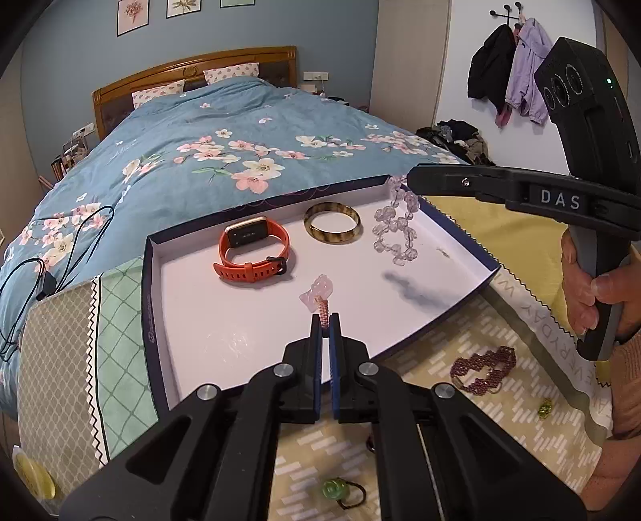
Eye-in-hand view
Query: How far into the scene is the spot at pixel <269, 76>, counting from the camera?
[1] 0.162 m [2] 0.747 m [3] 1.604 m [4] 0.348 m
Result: [3]
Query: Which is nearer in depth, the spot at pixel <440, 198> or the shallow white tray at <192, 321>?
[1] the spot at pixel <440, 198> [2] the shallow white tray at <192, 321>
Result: [2]
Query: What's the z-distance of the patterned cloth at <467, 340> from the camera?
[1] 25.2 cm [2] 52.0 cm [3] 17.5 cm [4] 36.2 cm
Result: [3]
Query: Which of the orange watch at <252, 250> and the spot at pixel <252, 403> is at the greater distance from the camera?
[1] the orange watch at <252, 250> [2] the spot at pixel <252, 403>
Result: [1]
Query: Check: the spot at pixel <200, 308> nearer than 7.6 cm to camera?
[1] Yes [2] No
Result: [2]
